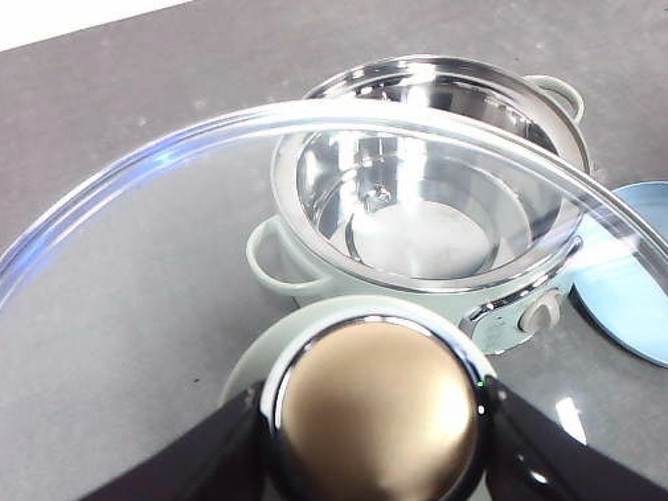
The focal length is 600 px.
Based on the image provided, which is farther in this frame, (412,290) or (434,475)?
(412,290)

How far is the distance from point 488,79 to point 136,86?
42.6 cm

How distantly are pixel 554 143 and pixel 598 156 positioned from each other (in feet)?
0.609

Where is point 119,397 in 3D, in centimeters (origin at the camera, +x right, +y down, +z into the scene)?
(-17.4, 12.0, 50.1)

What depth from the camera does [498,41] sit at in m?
0.737

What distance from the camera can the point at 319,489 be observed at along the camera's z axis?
0.104 meters

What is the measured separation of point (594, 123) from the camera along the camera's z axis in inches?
25.42

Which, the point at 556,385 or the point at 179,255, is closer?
the point at 556,385

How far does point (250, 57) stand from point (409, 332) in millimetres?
694

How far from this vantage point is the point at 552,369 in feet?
1.583

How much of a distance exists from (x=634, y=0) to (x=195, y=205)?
61.4cm

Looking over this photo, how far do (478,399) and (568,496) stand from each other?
0.107ft

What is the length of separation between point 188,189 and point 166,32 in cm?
27.3

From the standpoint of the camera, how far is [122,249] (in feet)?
1.939

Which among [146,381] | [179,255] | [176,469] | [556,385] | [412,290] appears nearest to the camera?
[176,469]

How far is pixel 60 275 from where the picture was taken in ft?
1.895

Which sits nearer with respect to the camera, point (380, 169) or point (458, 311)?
point (458, 311)

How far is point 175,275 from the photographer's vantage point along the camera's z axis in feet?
1.866

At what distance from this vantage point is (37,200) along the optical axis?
635 millimetres

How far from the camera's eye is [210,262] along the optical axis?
0.574 m

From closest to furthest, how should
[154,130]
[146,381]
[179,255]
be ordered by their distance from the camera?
[146,381] < [179,255] < [154,130]

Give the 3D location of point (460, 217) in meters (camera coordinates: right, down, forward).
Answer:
(0.110, -0.029, 0.515)

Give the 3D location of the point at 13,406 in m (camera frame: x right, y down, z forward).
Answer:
(-0.259, 0.127, 0.503)
